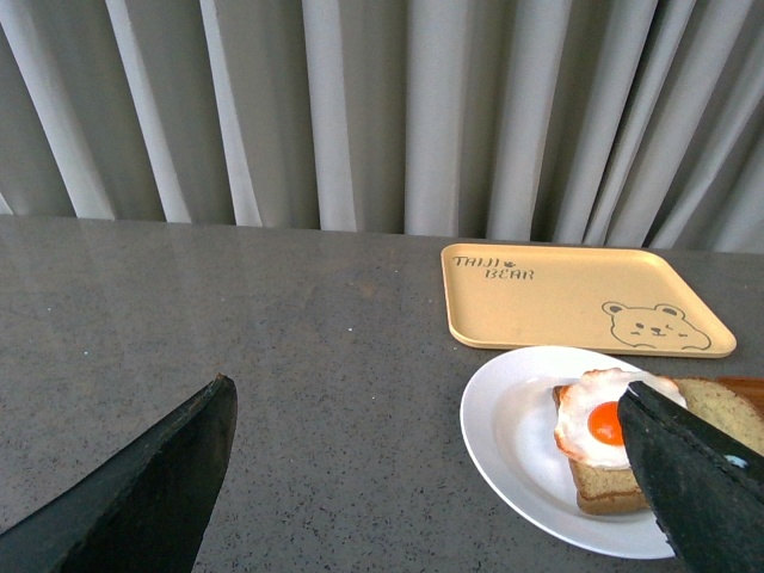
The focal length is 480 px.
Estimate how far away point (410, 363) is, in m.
0.480
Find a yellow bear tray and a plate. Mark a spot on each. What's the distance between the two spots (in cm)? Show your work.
Yellow bear tray: pixel (573, 299), depth ~ 57.7 cm
Plate: pixel (515, 418), depth ~ 41.0 cm
Offset across the image ~ 15.5 cm
Depth offset = 57.7 - 41.0 = 16.7 cm
Distance = sqrt(offset across the image**2 + depth offset**2) = sqrt(15.5**2 + 16.7**2) = 22.8 cm
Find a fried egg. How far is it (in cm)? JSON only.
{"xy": [603, 418], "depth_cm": 36.6}
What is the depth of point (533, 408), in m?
0.423
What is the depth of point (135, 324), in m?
0.537
